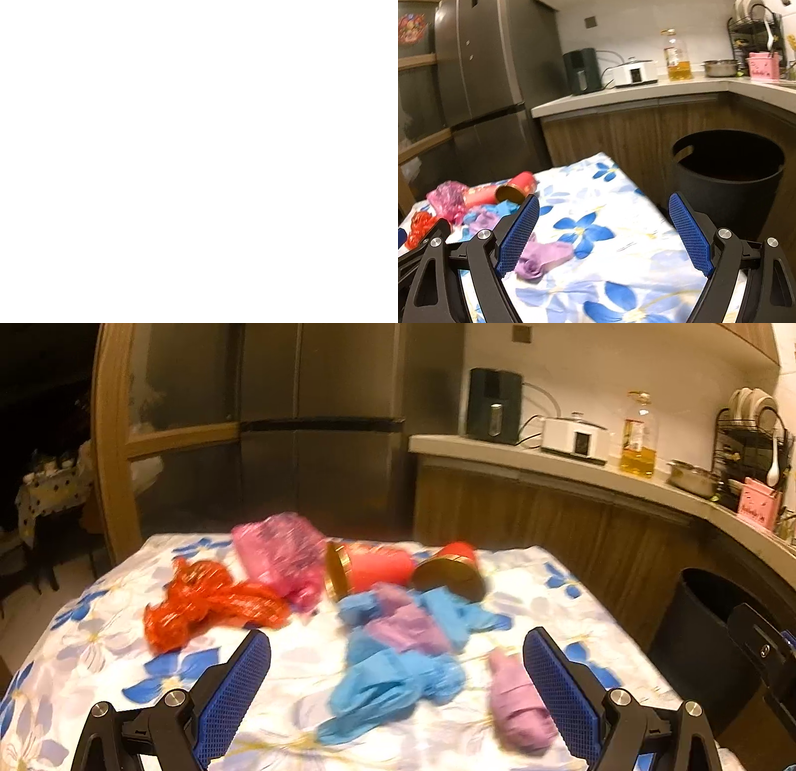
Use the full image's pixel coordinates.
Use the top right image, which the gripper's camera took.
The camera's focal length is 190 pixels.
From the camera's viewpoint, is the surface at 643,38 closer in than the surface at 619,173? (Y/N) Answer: N
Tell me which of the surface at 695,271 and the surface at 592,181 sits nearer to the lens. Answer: The nearer one is the surface at 695,271.
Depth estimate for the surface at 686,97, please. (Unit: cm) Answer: Maybe 73.8 centimetres.
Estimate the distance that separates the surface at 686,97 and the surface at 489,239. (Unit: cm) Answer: My estimate is 86.3 centimetres.
